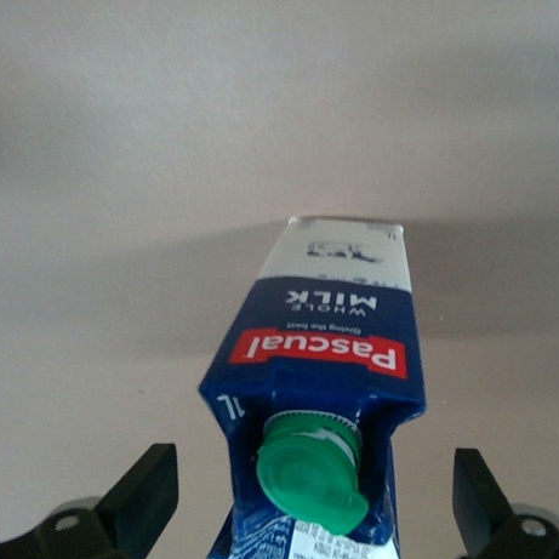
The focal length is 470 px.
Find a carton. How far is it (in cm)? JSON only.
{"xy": [329, 328], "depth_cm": 16.0}
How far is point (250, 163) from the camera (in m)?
0.29
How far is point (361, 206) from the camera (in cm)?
29.5
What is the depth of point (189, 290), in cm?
32.3
